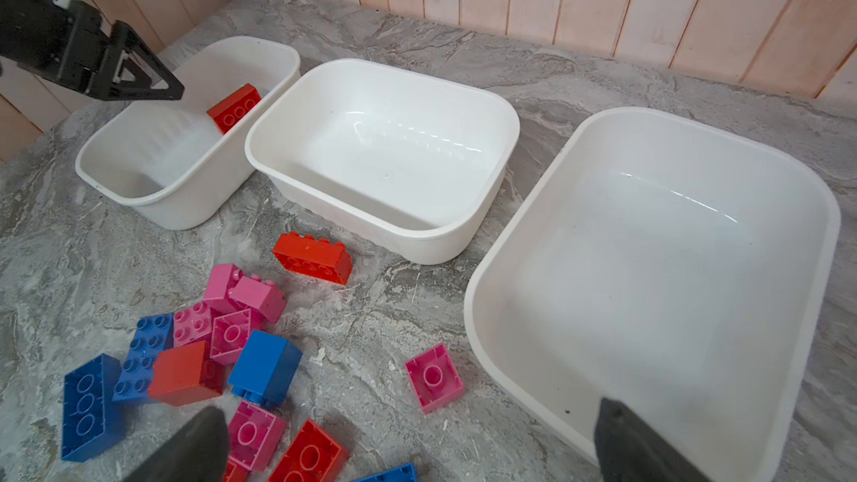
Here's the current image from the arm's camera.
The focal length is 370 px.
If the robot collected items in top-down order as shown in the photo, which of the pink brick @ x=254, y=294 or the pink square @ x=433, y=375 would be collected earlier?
the pink brick

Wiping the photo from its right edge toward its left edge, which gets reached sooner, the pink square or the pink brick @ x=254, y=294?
the pink square

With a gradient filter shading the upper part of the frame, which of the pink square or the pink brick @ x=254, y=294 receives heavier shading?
the pink brick

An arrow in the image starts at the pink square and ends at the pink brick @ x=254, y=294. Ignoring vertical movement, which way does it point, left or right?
left

